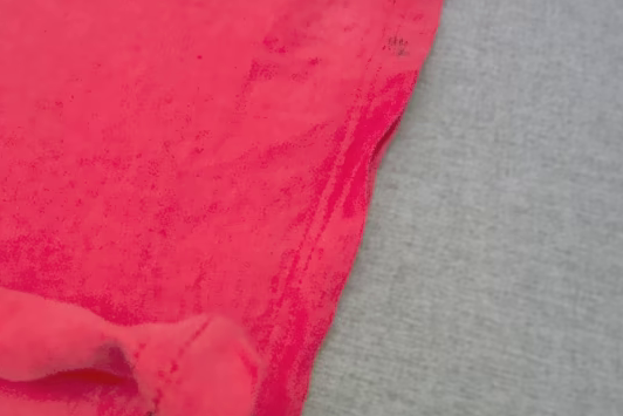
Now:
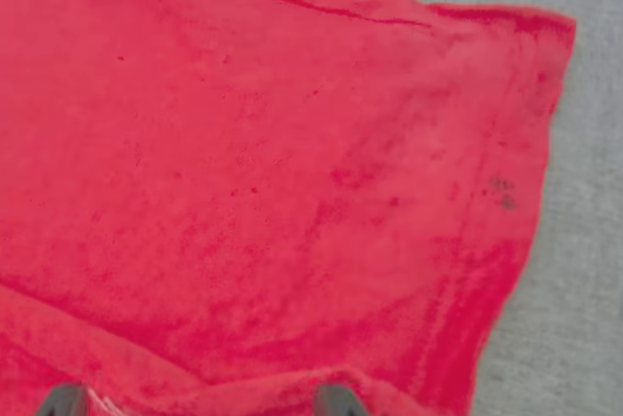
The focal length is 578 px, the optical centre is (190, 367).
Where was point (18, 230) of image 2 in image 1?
[5, 92]
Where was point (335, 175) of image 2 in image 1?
[265, 43]
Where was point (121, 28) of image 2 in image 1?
out of view
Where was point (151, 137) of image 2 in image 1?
[115, 22]
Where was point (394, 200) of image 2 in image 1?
[313, 61]
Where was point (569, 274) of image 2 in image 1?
[455, 112]
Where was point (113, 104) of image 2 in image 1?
out of view
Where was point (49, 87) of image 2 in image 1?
out of view
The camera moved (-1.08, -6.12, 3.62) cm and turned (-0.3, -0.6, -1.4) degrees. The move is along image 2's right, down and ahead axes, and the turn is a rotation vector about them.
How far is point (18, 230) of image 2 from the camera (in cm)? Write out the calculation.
In image 1: (5, 92)
Lens distortion: small
Without the rotation = (5, 92) rotated by (0.3, 0.6, 1.4) degrees = (18, 85)
Shift in y = 85 - 230 = -145 px
Pixels from centre = 85 - 367 = -282 px
Depth = (focal length · move down - pixels from centre · move ahead) / shift = (578 · (-6.12) - (-282) · 3.62) / (-145) = (-3537.36 - (-1020.84)) / (-145) = -2516.52 / (-145) = 17.4 cm
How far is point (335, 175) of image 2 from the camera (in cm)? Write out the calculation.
In image 1: (265, 43)
Lens distortion: small
Without the rotation = (265, 43) rotated by (0.3, 0.6, 1.4) degrees = (279, 41)
Shift in y = 41 - 175 = -134 px
Pixels from centre = 41 - 367 = -326 px
Depth = (focal length · move down - pixels from centre · move ahead) / shift = (578 · (-6.12) - (-326) · 3.62) / (-134) = (-3537.36 - (-1180.12)) / (-134) = -2357.24 / (-134) = 17.6 cm
